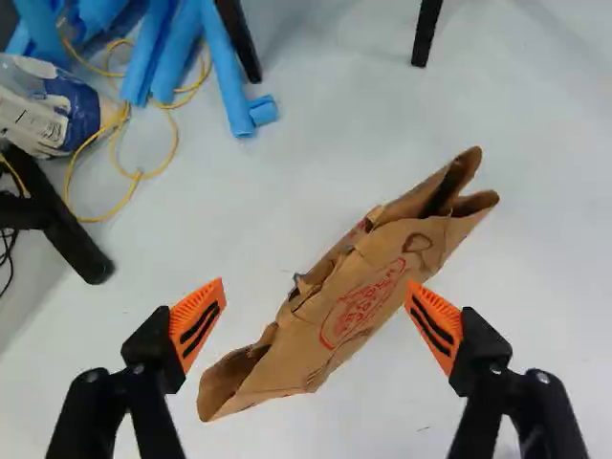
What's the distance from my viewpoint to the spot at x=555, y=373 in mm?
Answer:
474 mm
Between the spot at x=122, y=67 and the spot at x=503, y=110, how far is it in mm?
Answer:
1059 mm
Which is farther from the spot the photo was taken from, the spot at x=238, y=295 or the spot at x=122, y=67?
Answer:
the spot at x=122, y=67
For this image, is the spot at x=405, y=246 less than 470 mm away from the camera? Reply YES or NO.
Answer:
YES
